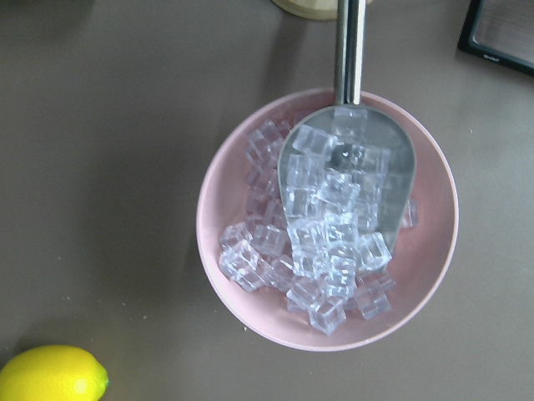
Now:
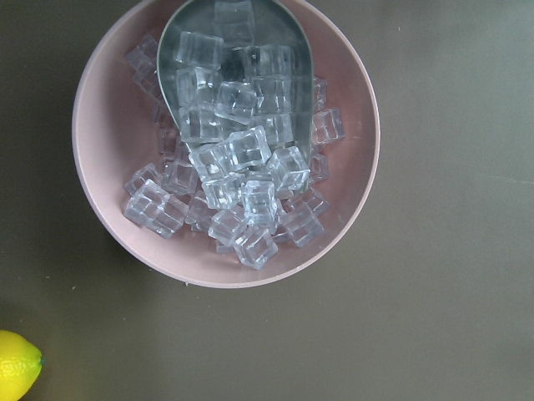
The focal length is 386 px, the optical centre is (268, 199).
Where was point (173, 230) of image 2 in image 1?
[253, 286]
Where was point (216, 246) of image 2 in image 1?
[287, 304]
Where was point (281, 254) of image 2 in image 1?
[348, 322]
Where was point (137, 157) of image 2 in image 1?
[229, 213]
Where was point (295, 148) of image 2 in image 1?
[379, 233]
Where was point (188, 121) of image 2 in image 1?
[292, 198]
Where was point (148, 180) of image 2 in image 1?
[244, 240]
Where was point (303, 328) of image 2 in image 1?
[342, 387]
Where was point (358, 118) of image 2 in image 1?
[435, 214]
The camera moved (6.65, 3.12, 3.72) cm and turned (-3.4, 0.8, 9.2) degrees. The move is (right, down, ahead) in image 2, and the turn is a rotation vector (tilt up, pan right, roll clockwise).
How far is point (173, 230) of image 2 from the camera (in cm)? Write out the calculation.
In image 1: (253, 286)
Lens distortion: small
Without the rotation = (253, 286) rotated by (3.4, -0.8, -9.2) degrees = (260, 264)
Shift in x = 260 - 173 = 87 px
Pixels from centre = 260 - 268 = -8 px
Depth = (focal length * move right - pixels from centre * move ahead) / shift = (386 * 6.65 - (-8) * 3.72) / 87 = (2566.9 - (-29.76)) / 87 = 2596.66 / 87 = 29.8 cm
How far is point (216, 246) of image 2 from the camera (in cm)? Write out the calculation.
In image 1: (287, 304)
Lens distortion: small
Without the rotation = (287, 304) rotated by (3.4, -0.8, -9.2) degrees = (296, 276)
Shift in x = 296 - 216 = 80 px
Pixels from centre = 296 - 268 = 28 px
Depth = (focal length * move right - pixels from centre * move ahead) / shift = (386 * 6.65 - 28 * 3.72) / 80 = (2566.9 - 104.16) / 80 = 2462.74 / 80 = 30.8 cm
